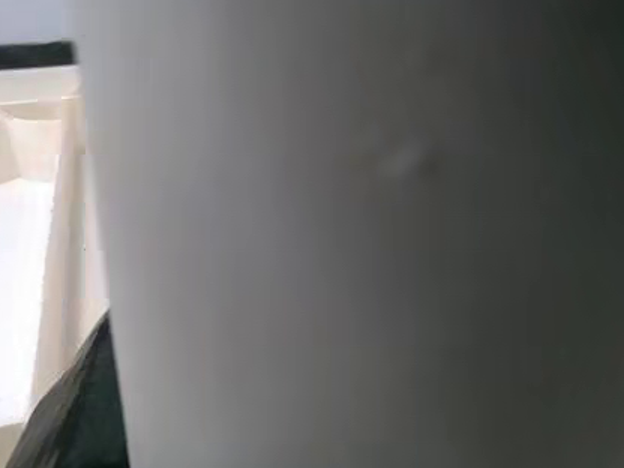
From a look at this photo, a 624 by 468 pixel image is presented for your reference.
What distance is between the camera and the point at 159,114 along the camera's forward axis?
0.236ft

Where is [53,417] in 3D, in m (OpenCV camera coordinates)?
(-0.030, 0.021, 0.068)

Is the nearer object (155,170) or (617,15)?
(617,15)

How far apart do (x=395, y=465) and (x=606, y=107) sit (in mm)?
39

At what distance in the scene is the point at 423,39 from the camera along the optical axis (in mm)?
52

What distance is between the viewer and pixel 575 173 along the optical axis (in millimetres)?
55

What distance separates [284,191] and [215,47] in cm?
1.4

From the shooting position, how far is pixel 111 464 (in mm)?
63

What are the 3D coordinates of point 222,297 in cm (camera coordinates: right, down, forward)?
(-0.9, 0.6, 6.0)

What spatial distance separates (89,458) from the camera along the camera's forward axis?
0.204ft

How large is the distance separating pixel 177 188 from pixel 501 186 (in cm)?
3.1

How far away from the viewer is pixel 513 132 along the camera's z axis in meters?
0.054

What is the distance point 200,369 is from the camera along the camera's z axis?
0.062 meters

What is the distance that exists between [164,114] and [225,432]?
0.119 ft

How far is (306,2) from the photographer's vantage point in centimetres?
5.1

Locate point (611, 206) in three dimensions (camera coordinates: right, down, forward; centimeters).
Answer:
(2.6, -0.3, 5.7)

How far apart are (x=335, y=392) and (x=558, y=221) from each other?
2.6 cm

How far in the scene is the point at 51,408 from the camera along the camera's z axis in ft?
0.228

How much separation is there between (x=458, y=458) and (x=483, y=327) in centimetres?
1.4
